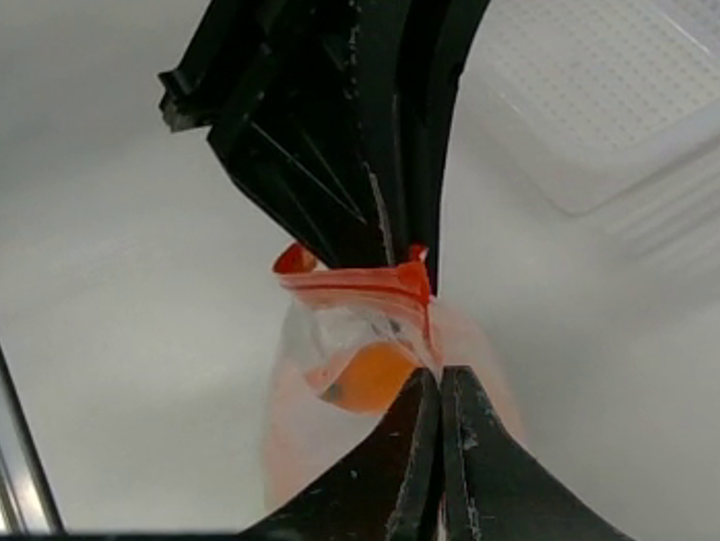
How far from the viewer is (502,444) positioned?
0.104m

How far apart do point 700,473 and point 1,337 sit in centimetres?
40.8

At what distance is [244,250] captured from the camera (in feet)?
1.710

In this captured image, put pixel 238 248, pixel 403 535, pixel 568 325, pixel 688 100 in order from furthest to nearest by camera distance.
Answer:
1. pixel 688 100
2. pixel 238 248
3. pixel 568 325
4. pixel 403 535

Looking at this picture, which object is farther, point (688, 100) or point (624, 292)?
point (688, 100)

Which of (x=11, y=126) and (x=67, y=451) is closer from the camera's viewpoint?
(x=67, y=451)

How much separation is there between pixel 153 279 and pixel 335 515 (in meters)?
0.449

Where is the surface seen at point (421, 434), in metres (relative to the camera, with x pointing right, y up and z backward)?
(0.009, -0.022, -0.108)

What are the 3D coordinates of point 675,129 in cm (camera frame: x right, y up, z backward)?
(17.2, 7.7, -42.2)

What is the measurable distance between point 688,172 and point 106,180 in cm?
39.2

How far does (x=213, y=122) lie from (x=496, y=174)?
0.309 metres

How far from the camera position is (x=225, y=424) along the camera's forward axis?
0.460 meters

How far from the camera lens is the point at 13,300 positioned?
0.512 m

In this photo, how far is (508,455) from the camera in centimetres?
10.0

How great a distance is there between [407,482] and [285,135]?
0.597 ft

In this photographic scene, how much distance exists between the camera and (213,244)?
0.524 meters

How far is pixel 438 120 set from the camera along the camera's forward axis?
0.254 m

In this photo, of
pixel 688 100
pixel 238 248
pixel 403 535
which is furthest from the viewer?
pixel 688 100

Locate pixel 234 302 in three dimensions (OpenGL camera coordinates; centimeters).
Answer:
(-7.4, -1.9, -50.1)

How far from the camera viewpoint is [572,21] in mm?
613

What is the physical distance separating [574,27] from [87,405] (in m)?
0.433

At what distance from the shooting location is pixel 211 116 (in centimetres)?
26.5

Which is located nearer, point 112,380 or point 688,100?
point 112,380
